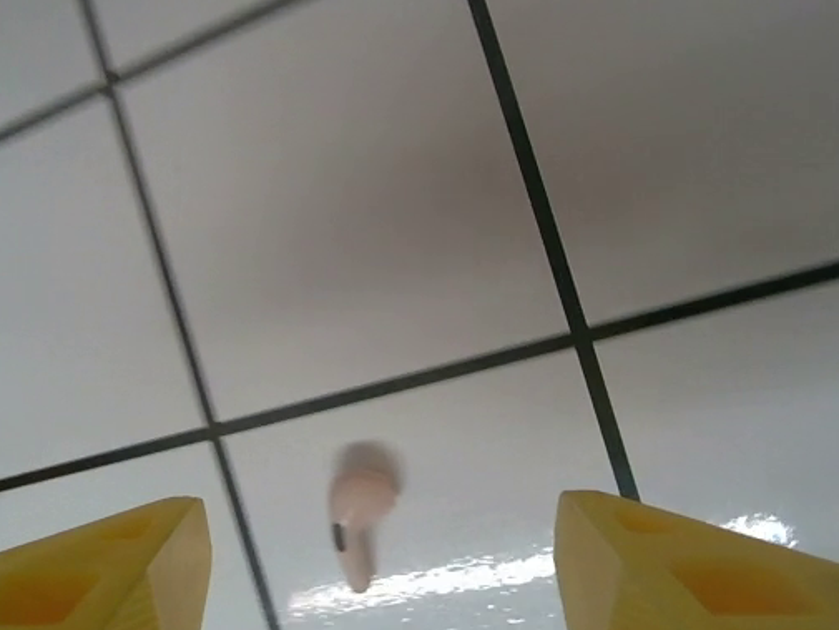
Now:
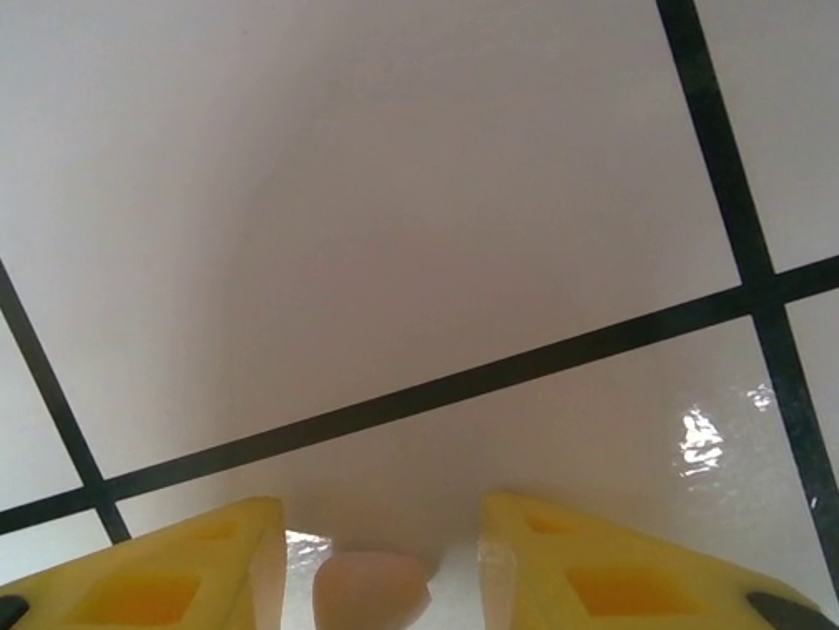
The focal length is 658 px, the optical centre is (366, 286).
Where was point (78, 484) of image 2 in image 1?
[200, 425]
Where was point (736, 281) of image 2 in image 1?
[567, 329]
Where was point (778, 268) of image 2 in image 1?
[589, 323]
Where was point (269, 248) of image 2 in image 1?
[324, 294]
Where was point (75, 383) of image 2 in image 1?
[210, 363]
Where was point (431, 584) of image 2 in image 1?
[397, 498]
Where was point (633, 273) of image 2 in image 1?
[513, 320]
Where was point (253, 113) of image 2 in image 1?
[321, 223]
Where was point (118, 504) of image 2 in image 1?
[224, 438]
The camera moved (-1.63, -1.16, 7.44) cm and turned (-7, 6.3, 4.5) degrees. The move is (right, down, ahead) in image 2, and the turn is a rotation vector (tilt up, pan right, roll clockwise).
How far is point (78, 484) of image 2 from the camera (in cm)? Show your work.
Match in image 1: (200, 425)
Lens distortion: small
Without the rotation = (200, 425) rotated by (7, -6.3, -4.5) degrees = (133, 362)
Shift in y = 362 − 484 = -122 px
Pixels from centre = 362 − 286 = 76 px
Depth = (focal length × move down − pixels from centre × move ahead) / shift = (658 × (-1.16) − 76 × 7.44) / (-122) = (-763.28 − 565.44) / (-122) = -1328.72 / (-122) = 10.9 cm
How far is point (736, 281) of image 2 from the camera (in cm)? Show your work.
Match in image 1: (567, 329)
Lens distortion: small
Without the rotation = (567, 329) rotated by (7, -6.3, -4.5) degrees = (490, 236)
Shift in x = 490 − 736 = -246 px
Pixels from centre = 490 − 366 = 124 px
Depth = (focal length × move right − pixels from centre × move ahead) / shift = (658 × (-1.63) − 124 × 7.44) / (-246) = (-1072.54 − 922.56) / (-246) = -1995.1 / (-246) = 8.1 cm
